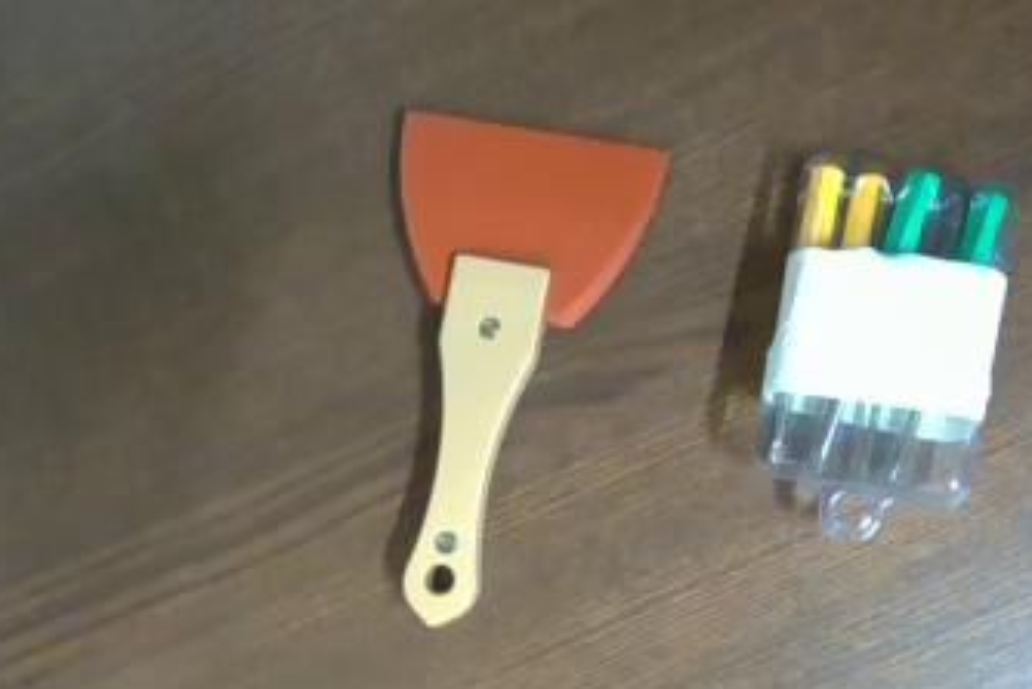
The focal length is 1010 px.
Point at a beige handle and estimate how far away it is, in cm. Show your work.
Pixel: (495, 301)
Endpoints: (446, 621), (502, 261)
Apparent span = sqrt((502 - 446)^2 + (621 - 261)^2) = 364 px
Physical span: about 12.7 cm
Distance from the camera = focal length * physical span / apparent span = 1010 * 12.7 / 364 = 35.2 cm
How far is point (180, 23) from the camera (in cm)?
39.3
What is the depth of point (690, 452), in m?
0.359
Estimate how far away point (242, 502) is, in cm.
37.3
